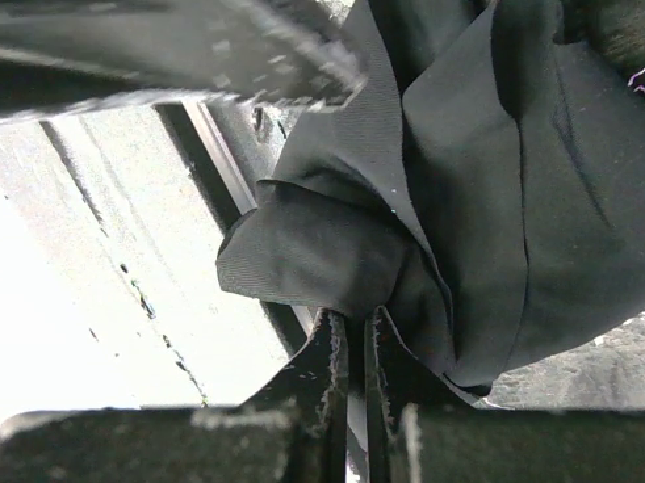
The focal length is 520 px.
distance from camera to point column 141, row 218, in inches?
approx. 8.0in
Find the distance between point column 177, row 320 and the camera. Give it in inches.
approx. 8.6in
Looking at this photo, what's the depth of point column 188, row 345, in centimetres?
approx. 22.2cm
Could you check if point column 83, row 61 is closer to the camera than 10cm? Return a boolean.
true
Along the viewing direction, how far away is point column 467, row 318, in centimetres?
approx. 13.5cm
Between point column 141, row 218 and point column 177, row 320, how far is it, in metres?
approx. 0.045m
